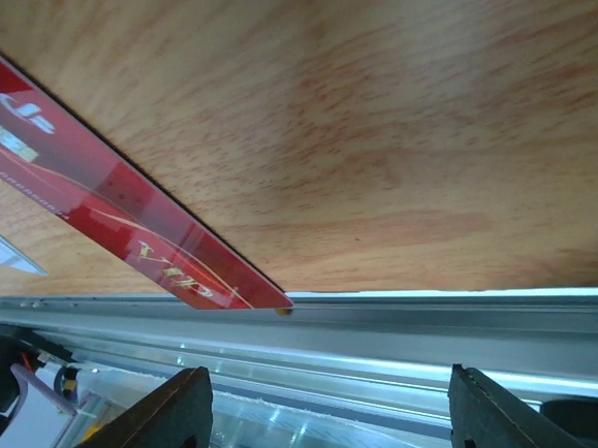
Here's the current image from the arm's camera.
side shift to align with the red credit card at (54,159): left by 6.5 cm
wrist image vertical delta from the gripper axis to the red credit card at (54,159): up by 4.9 cm
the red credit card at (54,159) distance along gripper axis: 2.2 cm
